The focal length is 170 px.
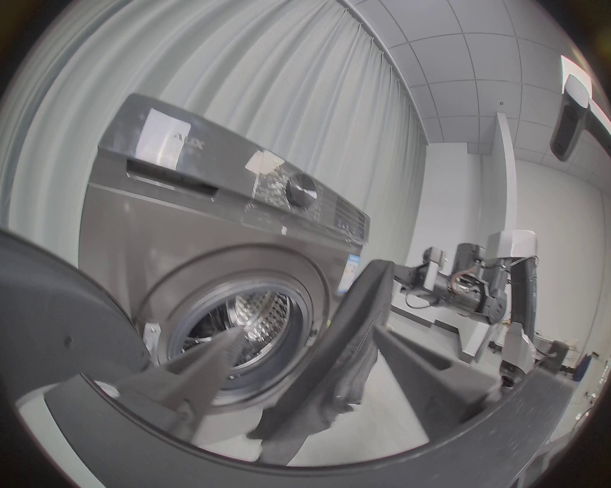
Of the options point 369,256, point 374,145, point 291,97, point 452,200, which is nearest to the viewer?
point 291,97

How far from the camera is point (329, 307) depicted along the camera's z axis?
44.0cm

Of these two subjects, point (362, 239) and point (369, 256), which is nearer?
point (362, 239)

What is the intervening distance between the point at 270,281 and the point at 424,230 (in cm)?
257.9

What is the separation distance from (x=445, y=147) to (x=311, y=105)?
2.81m

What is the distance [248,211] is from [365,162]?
3.799 ft

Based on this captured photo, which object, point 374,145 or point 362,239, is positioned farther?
point 374,145

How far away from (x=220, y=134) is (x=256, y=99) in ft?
2.12

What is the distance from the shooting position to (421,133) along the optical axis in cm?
208.1

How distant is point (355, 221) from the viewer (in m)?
0.42

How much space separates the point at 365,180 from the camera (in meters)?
1.14

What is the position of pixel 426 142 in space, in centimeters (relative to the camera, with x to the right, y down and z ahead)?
(217.8, -180.8, 225.4)

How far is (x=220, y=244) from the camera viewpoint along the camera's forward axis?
0.22 meters

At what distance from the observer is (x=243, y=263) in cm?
25.8

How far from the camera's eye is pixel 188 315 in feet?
0.68

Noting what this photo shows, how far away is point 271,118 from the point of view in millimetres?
646

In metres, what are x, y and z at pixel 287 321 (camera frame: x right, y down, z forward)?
(-0.050, 0.226, 0.445)

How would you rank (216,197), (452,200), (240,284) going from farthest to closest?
(452,200)
(240,284)
(216,197)

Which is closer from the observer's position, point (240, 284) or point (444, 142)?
point (240, 284)

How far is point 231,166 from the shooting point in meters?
0.20

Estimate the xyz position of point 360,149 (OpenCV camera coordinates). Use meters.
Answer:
(0.385, -0.661, 1.034)

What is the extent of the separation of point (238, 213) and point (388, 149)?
1.61 metres

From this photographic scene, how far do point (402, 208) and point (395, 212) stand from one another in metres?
0.21
